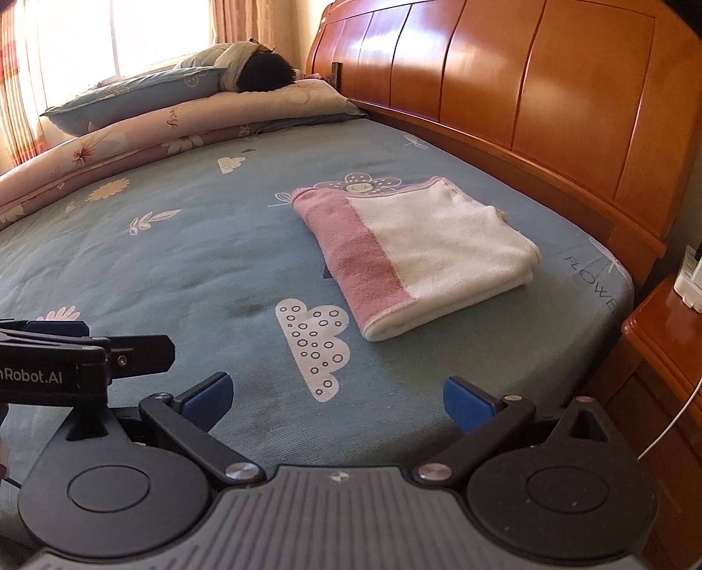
**Question:** Tell me if the blue patterned bed sheet located at (184, 259) is farther away than the spot at (494, 342).
A) Yes
B) No
**Answer:** A) Yes

**Question:** Tell me if the spot at (588, 403) is farther away than the tall wooden headboard located at (527, 88).
A) No
B) Yes
**Answer:** A) No

**Question:** Tell me if the spot at (268, 353) is farther away than the spot at (356, 44).
A) Yes
B) No
**Answer:** B) No

